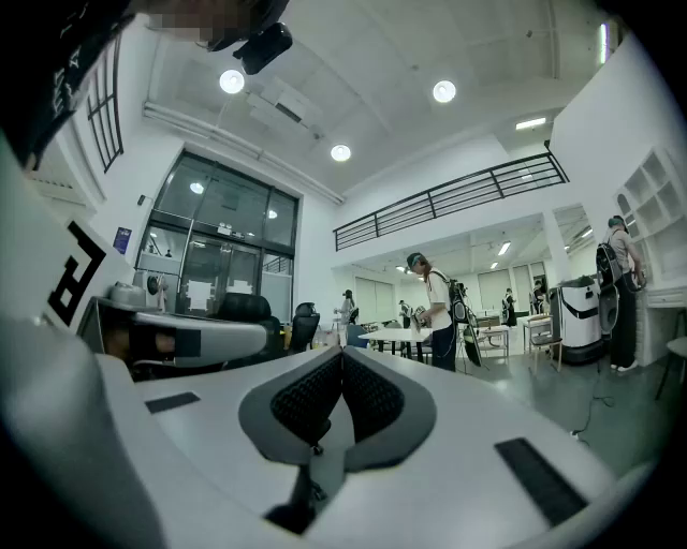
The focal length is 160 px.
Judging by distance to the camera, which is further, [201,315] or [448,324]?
[201,315]

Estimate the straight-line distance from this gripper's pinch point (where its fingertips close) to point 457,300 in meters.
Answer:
1.413

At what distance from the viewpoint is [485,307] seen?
457.3 centimetres

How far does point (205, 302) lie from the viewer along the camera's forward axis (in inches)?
95.12

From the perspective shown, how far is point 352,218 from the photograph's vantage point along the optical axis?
4500 millimetres

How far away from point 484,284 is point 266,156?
25.126 ft

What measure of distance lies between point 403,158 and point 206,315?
560.8 centimetres

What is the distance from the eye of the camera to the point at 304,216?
165.02 inches

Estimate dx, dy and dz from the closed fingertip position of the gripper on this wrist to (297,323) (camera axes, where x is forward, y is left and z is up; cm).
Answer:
(153.5, 48.4, -50.9)

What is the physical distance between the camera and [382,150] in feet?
11.931

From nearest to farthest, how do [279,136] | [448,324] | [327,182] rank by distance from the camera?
[448,324] → [279,136] → [327,182]

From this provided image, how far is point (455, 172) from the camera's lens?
271.6 cm

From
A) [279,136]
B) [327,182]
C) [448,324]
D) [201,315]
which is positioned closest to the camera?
[448,324]

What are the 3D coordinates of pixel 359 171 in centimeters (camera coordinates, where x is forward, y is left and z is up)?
(427.1, -42.3, 286.2)

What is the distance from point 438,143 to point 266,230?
15.107ft

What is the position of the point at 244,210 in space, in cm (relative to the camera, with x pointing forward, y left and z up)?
(332.1, 232.4, 138.3)

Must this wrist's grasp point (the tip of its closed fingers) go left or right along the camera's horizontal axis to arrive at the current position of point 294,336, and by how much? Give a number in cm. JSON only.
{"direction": "left", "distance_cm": 52.3}

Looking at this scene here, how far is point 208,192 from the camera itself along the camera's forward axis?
2.733m

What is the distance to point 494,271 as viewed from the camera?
4.521 metres

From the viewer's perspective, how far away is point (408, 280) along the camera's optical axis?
6.311m

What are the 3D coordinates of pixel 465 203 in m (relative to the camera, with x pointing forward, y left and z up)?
(2.569, -2.309, 1.282)

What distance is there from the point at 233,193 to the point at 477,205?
5088 millimetres

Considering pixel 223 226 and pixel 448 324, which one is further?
pixel 223 226

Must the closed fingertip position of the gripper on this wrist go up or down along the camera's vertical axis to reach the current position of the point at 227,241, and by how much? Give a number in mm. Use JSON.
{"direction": "up", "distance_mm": 633}

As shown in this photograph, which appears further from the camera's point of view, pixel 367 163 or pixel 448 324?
pixel 367 163

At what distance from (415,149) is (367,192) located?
1.722m

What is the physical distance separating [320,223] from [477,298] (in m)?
5.927
